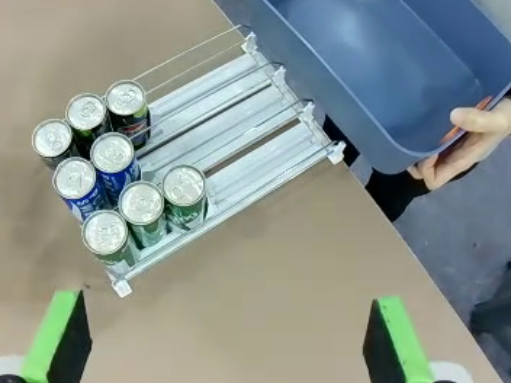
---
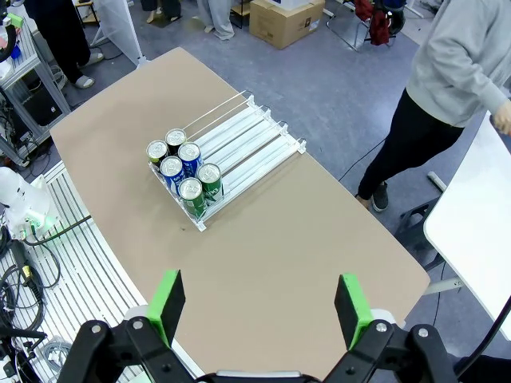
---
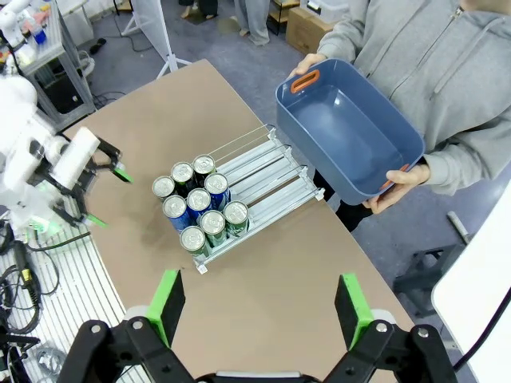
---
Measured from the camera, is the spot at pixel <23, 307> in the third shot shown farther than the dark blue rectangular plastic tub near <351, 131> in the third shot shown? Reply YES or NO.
YES
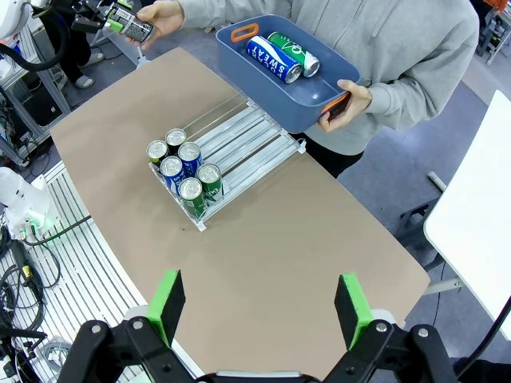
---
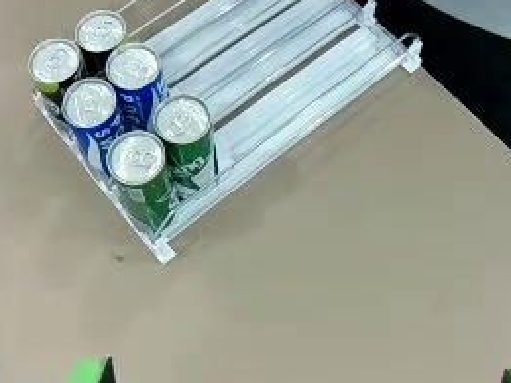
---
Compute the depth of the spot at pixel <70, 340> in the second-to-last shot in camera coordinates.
about 27.0 inches
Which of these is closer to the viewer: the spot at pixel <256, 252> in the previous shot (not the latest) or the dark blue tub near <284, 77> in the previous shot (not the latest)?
the dark blue tub near <284, 77> in the previous shot (not the latest)
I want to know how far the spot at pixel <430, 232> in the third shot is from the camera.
about 66.5 inches
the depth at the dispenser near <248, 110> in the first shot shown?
about 30.8 inches
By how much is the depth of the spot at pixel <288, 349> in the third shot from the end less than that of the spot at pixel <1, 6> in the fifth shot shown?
9.2 inches
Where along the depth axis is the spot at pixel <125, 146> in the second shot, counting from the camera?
about 31.7 inches
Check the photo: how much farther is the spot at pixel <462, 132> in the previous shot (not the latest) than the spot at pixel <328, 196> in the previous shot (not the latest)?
about 51.7 inches
